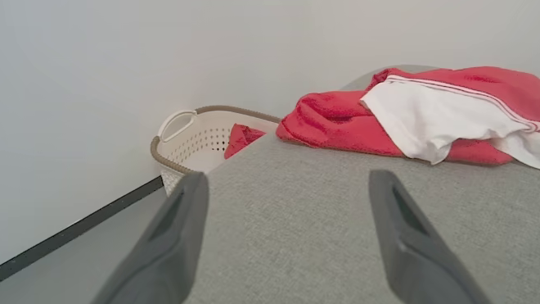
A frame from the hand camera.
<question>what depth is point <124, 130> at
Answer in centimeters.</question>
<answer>79.5 cm or so.</answer>
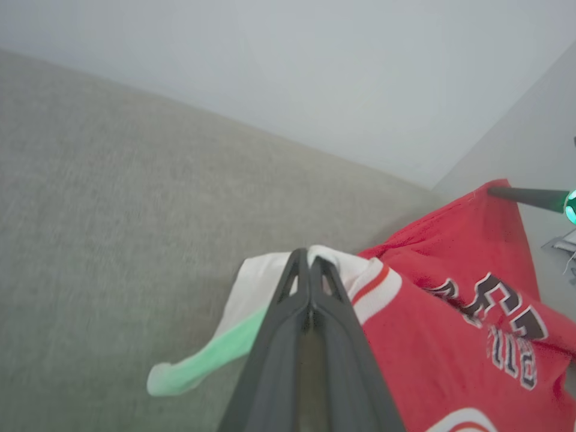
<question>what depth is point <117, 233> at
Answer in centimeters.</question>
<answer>18.5 cm or so.</answer>
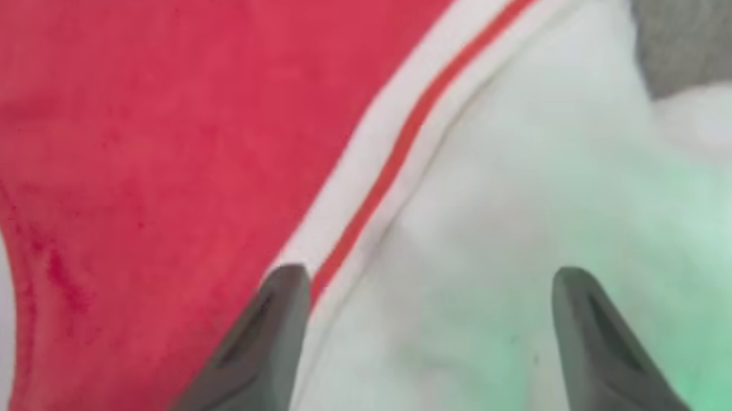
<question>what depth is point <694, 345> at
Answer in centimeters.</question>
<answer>11.6 cm or so.</answer>
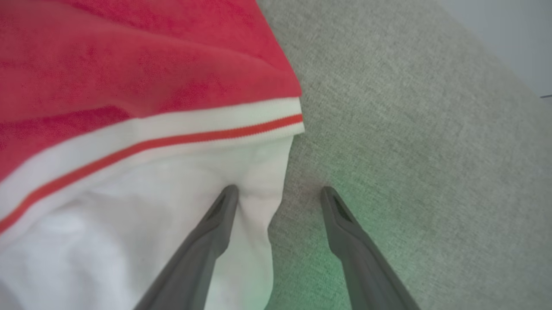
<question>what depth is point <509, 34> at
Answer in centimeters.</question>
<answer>12.4 cm or so.</answer>
